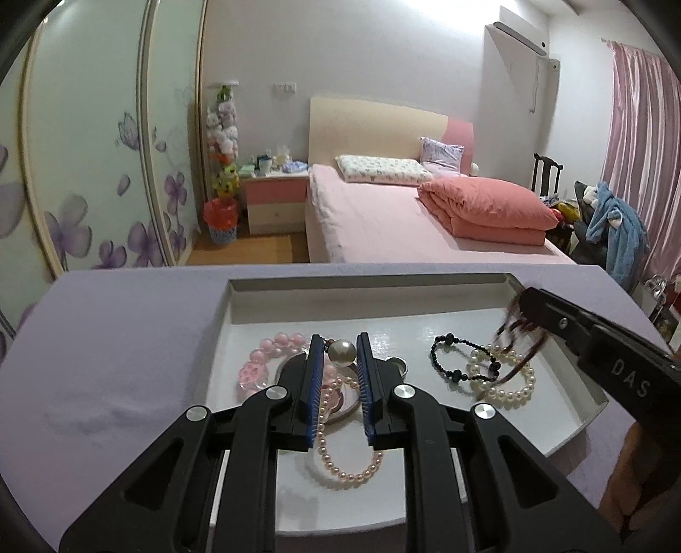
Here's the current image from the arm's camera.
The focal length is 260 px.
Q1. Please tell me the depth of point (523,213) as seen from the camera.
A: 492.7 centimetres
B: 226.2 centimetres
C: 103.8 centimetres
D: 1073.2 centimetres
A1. C

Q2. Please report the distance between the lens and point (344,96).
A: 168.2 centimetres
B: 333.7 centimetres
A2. A

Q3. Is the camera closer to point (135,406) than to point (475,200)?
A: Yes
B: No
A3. A

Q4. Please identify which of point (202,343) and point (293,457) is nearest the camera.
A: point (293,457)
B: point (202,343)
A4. A

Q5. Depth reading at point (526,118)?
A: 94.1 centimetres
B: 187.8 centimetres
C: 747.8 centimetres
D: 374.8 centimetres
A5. B

